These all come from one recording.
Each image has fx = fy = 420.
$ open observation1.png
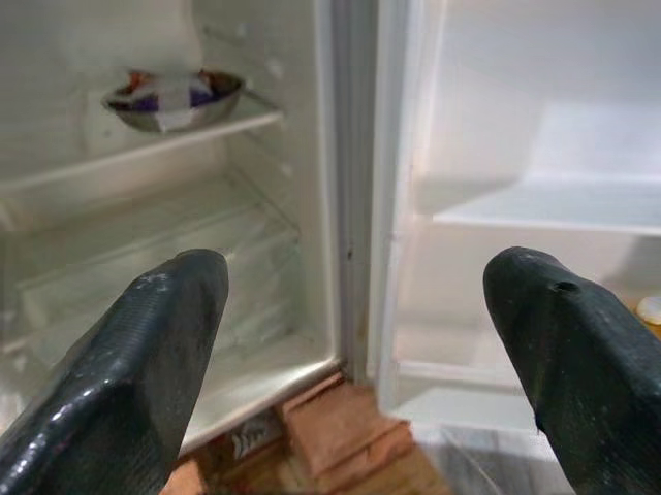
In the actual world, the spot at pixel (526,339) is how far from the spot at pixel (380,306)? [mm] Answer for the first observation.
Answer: 495mm
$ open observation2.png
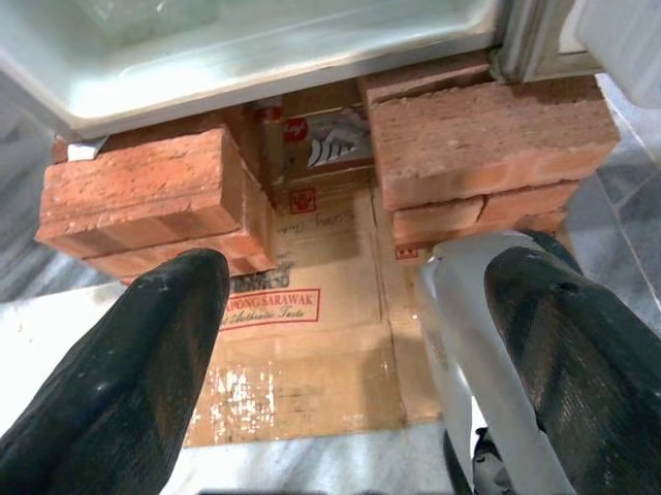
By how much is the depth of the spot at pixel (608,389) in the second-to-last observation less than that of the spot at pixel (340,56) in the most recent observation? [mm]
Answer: 317mm
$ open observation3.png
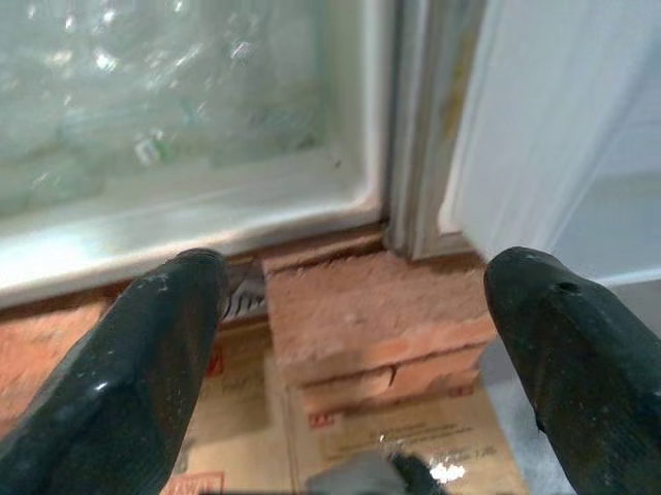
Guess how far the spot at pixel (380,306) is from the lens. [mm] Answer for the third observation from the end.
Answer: 575mm
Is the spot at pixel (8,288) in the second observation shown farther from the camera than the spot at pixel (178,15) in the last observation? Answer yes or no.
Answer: Yes
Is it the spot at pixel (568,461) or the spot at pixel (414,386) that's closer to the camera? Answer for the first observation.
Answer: The spot at pixel (568,461)
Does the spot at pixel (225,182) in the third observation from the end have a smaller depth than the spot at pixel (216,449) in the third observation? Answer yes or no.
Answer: No
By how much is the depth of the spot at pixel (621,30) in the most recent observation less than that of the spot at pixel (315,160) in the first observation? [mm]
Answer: 319mm
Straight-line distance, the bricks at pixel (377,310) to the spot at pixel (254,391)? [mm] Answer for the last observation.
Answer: 254mm
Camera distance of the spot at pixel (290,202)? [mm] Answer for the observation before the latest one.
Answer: 618mm
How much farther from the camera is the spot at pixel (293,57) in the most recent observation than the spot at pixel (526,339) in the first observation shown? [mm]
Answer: 265mm
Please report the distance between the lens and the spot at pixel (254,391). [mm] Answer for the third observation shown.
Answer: 535mm
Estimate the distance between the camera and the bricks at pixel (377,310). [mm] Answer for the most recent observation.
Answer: 365mm
